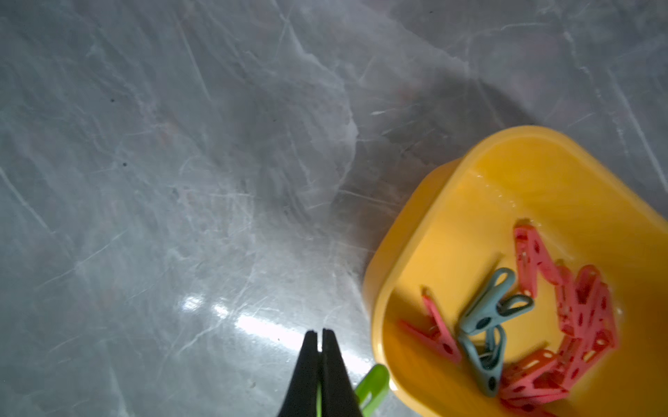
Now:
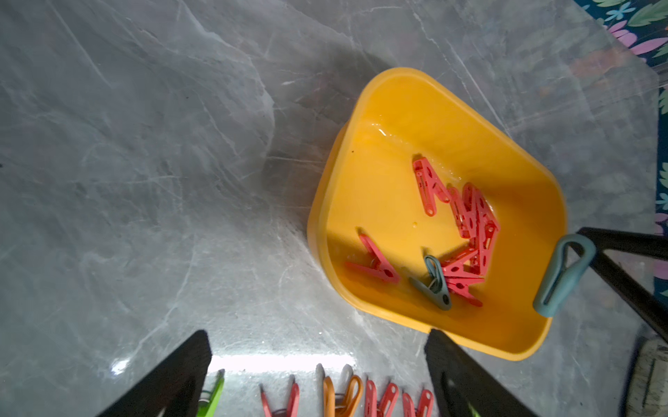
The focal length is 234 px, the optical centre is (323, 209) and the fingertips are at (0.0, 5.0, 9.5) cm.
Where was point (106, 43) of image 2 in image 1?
[215, 63]
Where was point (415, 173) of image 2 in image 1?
[516, 243]
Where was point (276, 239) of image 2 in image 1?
[330, 276]
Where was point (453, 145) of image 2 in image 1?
[582, 217]
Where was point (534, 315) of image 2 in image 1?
out of view
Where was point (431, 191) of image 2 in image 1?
[533, 269]
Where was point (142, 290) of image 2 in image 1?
[205, 291]
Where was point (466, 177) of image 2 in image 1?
[588, 258]
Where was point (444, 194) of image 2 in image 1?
[550, 274]
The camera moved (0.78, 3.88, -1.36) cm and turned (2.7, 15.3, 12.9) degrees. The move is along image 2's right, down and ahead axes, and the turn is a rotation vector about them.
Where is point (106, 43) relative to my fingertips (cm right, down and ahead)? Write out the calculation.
In image 1: (215, 63)
Lens distortion: small
With the camera's turn undone = (215, 63) rotated by (-2.7, -15.3, -12.9) degrees = (94, 90)
Disparity in y = 90 - 43 = 47 px
Pixels from centre = 90 - 209 = -119 px
Depth = (focal length * move down - pixels from centre * move ahead) / disparity = (234 * 3.88 - (-119) * (-1.36)) / 47 = (907.92 - 161.84) / 47 = 746.08 / 47 = 15.9 cm
Right of the camera ≈ -14.8 cm
Down from the camera ≈ -10.7 cm
From the fingertips = (right, down, depth) - fingertips = (-14.8, -10.7, 15.9) - (0.0, 5.0, 9.5) = (-14.8, -15.7, 6.4) cm
If I closed now, would that point be between the fingertips? no
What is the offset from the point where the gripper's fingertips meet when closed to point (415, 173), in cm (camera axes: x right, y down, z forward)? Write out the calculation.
In image 1: (516, 243)
Lens distortion: small, but non-square pixels can throw off triangulation
Depth by eye ≈ 24.2 cm
Right of the camera ≈ 9.6 cm
Down from the camera ≈ -3.5 cm
From the fingertips = (right, down, depth) - fingertips = (9.6, -3.5, 24.2) - (0.0, 5.0, 9.5) = (9.6, -8.5, 14.7) cm
If I closed now, would that point be between the fingertips? no
